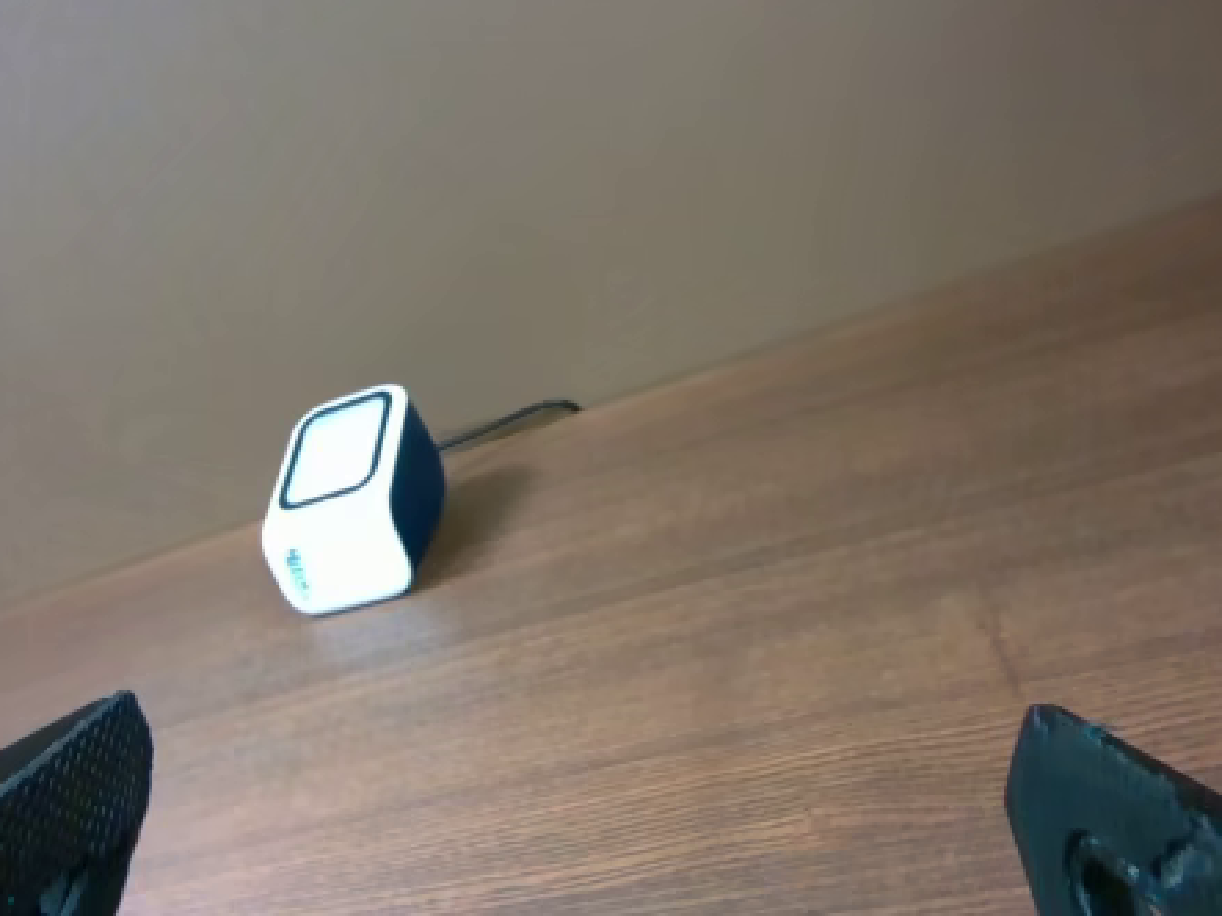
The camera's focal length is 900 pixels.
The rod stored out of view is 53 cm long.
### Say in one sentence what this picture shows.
A small white and dark blue device with a square panel on its front sits on a brown wood-grain surface, with a dark cable behind it.

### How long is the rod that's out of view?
53 cm

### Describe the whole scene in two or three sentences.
A white device with dark sides stands on a brown wood-grain surface near a plain greyish-beige wall, and a dark cable runs from behind it. The rest of the surface is mostly empty. Two dark gripper fingers poke in at the lower left and lower right corners, and the view is tilted.

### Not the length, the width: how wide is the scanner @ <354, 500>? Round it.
0.11 metres

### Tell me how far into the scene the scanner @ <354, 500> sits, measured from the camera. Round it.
0.51 metres

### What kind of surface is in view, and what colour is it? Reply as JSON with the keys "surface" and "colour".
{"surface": "wood-grain surface", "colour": "brown"}

